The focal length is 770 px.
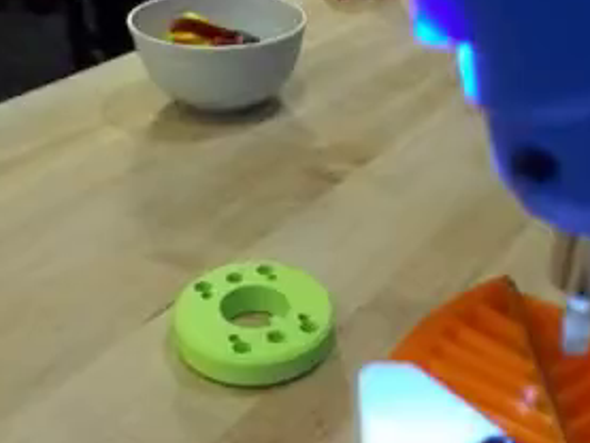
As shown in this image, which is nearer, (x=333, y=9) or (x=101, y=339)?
(x=101, y=339)

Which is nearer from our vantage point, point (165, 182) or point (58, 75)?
point (165, 182)

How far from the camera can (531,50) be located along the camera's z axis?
8.5 centimetres

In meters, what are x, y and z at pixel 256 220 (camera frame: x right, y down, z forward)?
(-0.026, 0.000, 0.539)

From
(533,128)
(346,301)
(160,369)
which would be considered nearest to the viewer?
(533,128)

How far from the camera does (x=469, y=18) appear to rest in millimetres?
89

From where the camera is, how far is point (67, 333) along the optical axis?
1.437 feet

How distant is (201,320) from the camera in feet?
1.37

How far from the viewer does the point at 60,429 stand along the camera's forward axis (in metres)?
0.38

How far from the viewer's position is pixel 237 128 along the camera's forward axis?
664 millimetres

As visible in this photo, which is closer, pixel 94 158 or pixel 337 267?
pixel 337 267

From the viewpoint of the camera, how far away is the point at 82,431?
0.38 metres

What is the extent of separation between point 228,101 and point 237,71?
32 millimetres

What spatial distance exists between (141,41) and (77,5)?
2.46 meters

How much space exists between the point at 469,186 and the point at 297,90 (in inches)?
8.62

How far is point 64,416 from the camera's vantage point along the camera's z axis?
15.19 inches

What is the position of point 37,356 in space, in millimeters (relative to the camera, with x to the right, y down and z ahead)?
(-140, 74, 422)

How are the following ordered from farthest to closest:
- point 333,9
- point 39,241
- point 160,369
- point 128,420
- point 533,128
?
point 333,9
point 39,241
point 160,369
point 128,420
point 533,128

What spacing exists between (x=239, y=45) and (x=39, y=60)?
2.77 m

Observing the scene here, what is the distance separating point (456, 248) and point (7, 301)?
284 mm

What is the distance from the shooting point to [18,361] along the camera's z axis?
1.376 ft

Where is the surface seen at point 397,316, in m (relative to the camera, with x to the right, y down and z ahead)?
(0.060, 0.056, 0.452)

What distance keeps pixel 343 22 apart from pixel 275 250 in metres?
0.47
